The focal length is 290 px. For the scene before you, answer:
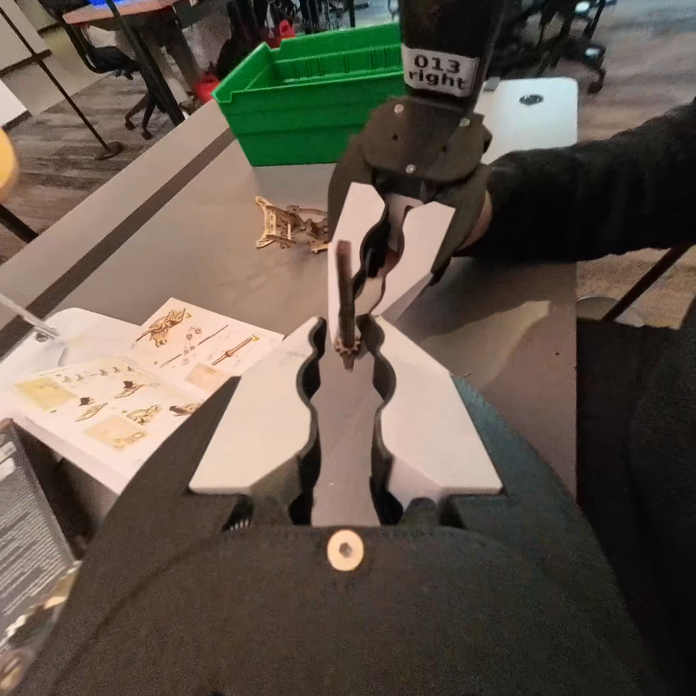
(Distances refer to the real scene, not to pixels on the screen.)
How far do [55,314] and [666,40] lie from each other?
3635mm

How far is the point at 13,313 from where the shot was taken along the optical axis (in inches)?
14.96

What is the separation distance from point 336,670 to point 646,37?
3.670m

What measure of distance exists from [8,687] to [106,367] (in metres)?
0.213

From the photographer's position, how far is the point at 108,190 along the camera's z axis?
52.5 cm

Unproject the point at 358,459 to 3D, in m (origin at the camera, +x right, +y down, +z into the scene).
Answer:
(0.008, 0.085, 0.222)

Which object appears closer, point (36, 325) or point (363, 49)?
point (36, 325)

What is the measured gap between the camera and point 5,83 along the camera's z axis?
125.74 inches

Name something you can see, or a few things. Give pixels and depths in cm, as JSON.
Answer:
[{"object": "partly built wooden model", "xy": [290, 226], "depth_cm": 32.7}, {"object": "green bin", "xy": [312, 113], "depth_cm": 39.7}, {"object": "rod", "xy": [344, 293], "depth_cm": 14.1}]

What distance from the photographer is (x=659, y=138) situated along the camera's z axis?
0.786 ft

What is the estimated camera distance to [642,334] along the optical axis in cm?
25.1

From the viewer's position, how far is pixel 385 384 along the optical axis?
3.96 inches

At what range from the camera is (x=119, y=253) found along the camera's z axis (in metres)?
0.416

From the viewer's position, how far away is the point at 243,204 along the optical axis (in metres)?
0.434

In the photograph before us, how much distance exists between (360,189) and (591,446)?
233 mm

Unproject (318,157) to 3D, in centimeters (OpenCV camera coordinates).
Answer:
(-4.5, -29.6, 45.3)

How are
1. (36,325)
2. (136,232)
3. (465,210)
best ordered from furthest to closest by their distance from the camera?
1. (136,232)
2. (36,325)
3. (465,210)

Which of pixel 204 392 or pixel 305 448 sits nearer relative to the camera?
pixel 305 448
